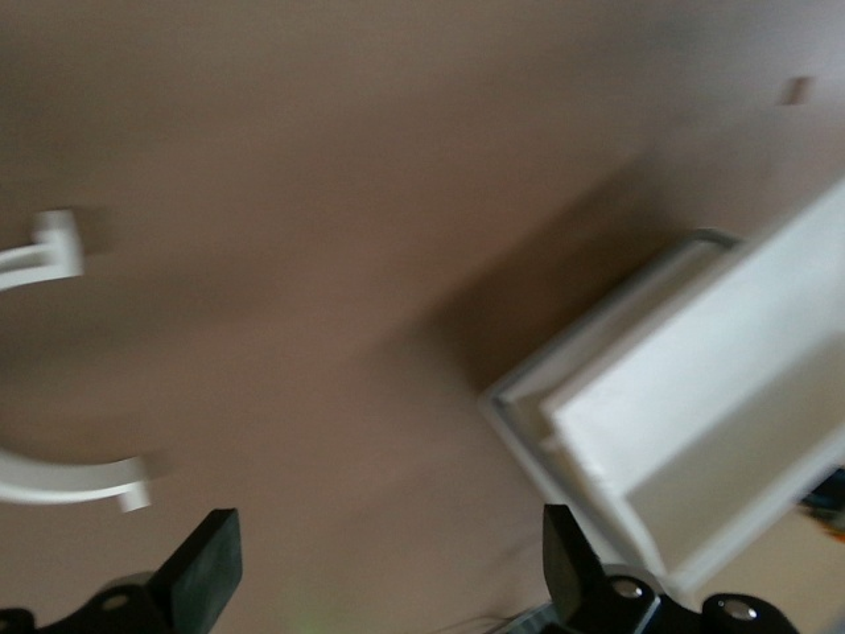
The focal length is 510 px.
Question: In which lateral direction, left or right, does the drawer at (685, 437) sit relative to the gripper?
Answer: Going by the photo, right.

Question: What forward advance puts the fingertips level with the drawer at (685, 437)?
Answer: About 215 millimetres.

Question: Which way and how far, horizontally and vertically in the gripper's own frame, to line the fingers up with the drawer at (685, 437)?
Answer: Move the gripper 205 millimetres right and 43 millimetres down.

